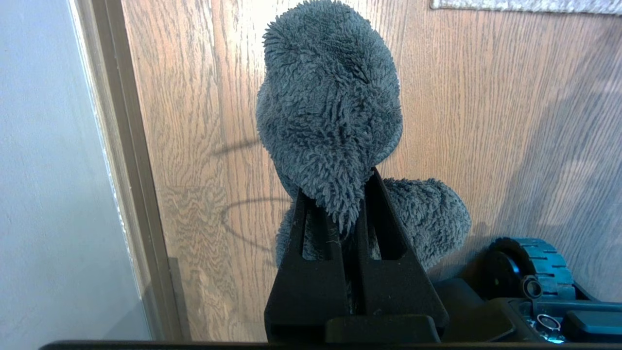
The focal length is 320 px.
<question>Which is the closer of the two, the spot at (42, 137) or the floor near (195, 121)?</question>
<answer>spot at (42, 137)</answer>
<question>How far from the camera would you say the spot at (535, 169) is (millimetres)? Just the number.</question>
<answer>499</answer>
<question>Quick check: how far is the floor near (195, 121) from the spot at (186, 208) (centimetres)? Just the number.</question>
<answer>15</answer>
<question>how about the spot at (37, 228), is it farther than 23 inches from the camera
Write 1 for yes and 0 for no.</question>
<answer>0</answer>
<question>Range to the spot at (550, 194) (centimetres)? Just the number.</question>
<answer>52</answer>
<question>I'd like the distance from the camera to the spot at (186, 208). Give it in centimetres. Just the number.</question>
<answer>53</answer>
